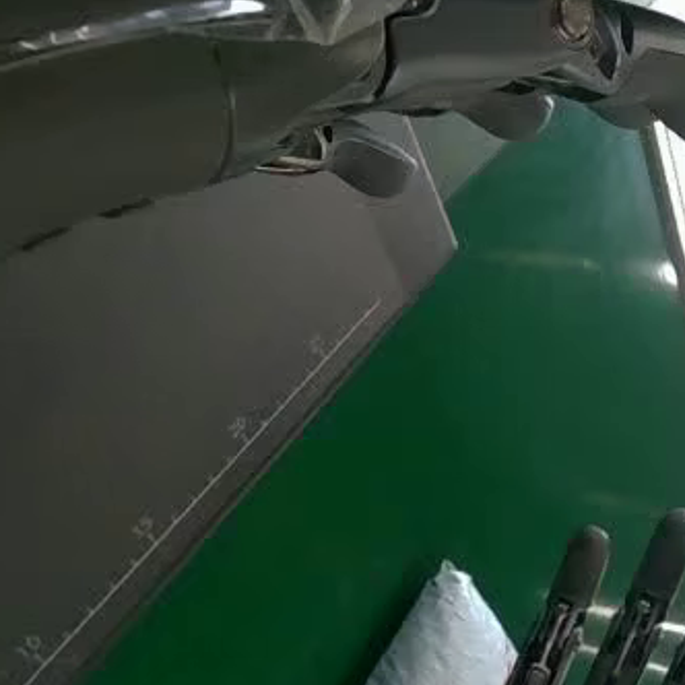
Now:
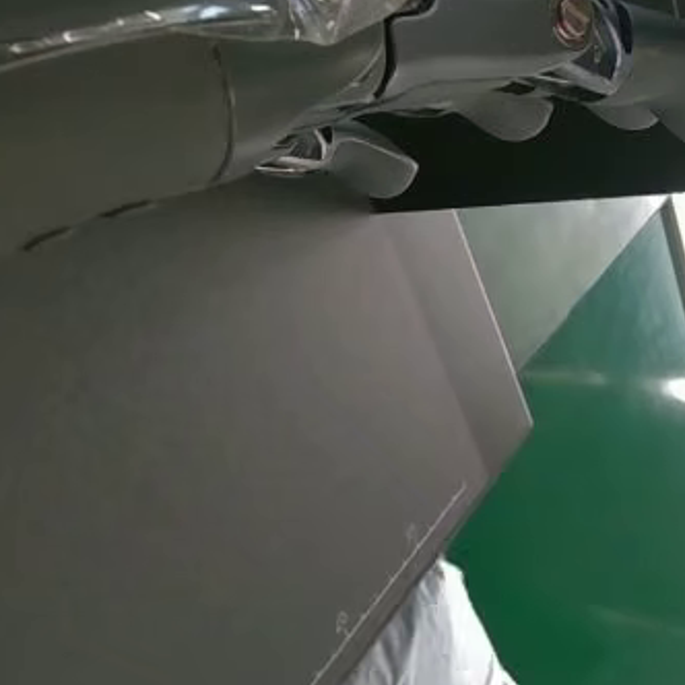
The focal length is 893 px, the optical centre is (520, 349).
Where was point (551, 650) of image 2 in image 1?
[487, 508]
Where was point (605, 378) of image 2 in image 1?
[550, 237]
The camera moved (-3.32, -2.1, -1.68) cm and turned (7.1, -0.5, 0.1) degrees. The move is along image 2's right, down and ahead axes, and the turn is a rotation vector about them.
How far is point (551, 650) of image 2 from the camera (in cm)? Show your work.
Match in image 1: (487, 508)
Lens distortion: small
With the camera's turn undone = (487, 508) rotated by (-7.1, 0.5, -0.1) degrees = (494, 625)
Shift in x = 494 - 551 = -57 px
Pixels from centre = 494 - 520 = -26 px
Depth = (focal length · move right - pixels from centre · move ahead) / shift = (893 · (-3.32) - (-26) · (-1.68)) / (-57) = (-2964.76 - 43.68) / (-57) = -3008.44 / (-57) = 52.8 cm
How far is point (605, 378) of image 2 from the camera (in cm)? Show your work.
Match in image 1: (550, 237)
Lens distortion: small
With the camera's turn undone = (550, 237) rotated by (-7.1, 0.5, -0.1) degrees = (557, 348)
Shift in x = 557 - 605 = -48 px
Pixels from centre = 557 - 520 = 37 px
Depth = (focal length · move right - pixels from centre · move ahead) / shift = (893 · (-3.32) - 37 · (-1.68)) / (-48) = (-2964.76 - (-62.16)) / (-48) = -2902.6 / (-48) = 60.5 cm
